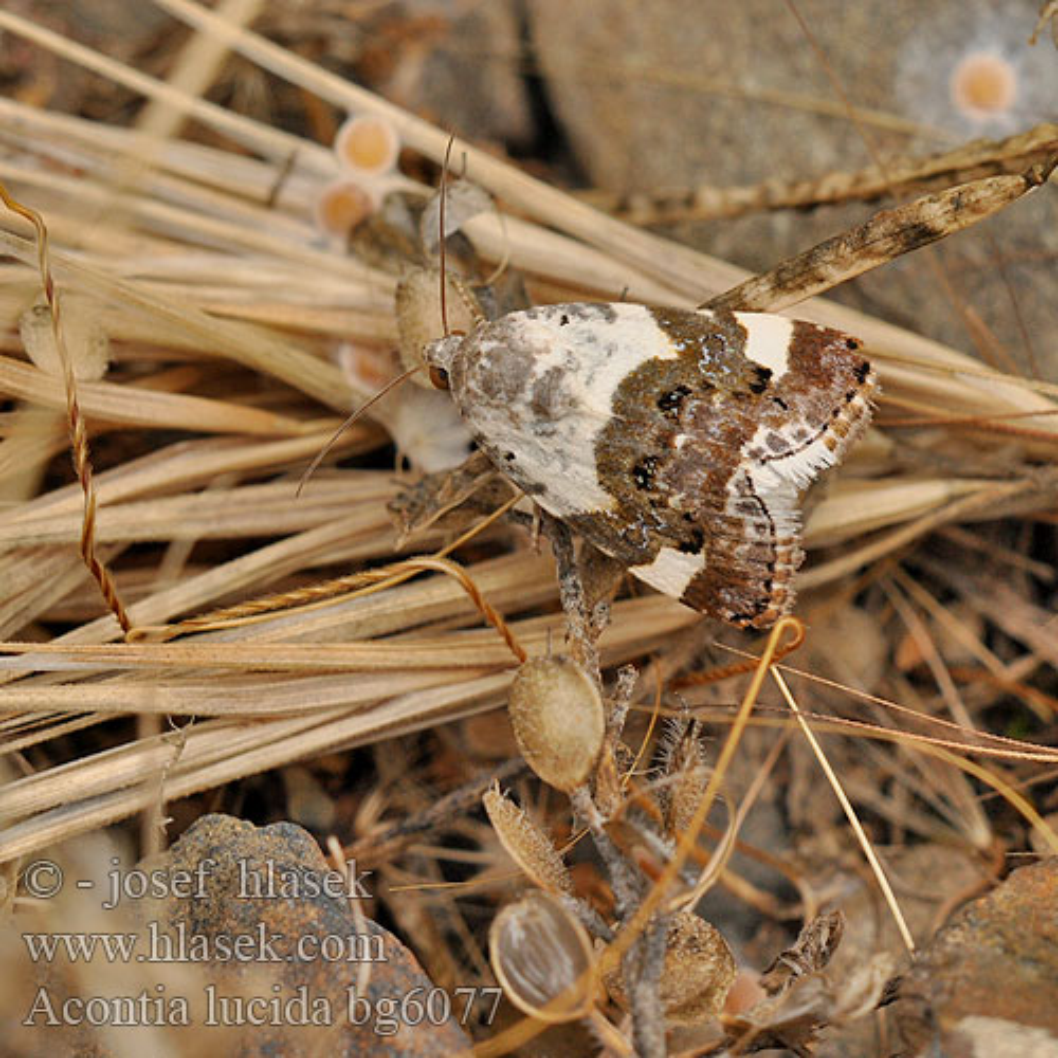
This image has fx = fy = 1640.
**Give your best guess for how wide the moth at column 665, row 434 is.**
Approximately 0.8 cm.

